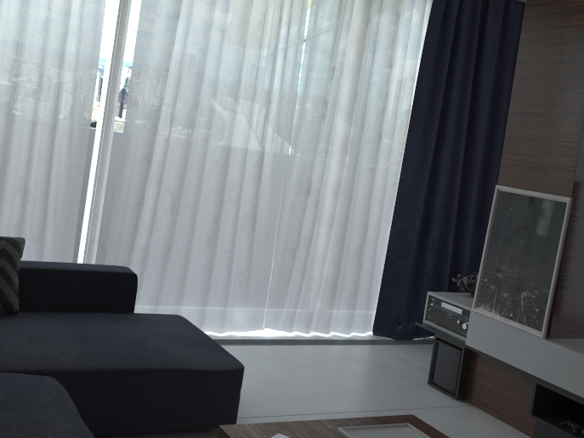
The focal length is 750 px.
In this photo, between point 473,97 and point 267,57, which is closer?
point 267,57

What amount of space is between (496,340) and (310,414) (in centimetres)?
108

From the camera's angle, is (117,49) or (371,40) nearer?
(117,49)

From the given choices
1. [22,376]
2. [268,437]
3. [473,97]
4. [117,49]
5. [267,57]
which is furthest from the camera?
[473,97]

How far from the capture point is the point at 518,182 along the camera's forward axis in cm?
404

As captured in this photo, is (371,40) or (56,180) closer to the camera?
(56,180)

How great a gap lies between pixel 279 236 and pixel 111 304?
1.42 metres

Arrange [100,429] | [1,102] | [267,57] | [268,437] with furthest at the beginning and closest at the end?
[267,57], [1,102], [100,429], [268,437]

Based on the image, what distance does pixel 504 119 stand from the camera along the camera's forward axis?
18.5ft

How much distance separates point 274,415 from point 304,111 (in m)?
2.04

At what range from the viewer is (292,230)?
16.3 ft

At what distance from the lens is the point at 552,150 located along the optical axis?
3.85 m

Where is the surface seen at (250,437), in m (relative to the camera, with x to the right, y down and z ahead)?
(-0.13, 0.69, 2.43)

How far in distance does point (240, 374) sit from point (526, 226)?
1703 mm

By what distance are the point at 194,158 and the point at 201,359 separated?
5.29 ft

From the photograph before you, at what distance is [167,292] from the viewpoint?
4615mm

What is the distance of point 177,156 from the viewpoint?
14.7 feet

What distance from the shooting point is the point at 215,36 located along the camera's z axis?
4.49 meters

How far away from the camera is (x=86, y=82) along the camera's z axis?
419 cm

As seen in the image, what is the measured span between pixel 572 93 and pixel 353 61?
64.0 inches

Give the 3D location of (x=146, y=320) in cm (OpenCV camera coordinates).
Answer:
(-71, 49, 370)

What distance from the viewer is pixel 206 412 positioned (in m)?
3.21

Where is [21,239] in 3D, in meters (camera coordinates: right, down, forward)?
(-1.28, 0.10, 3.54)
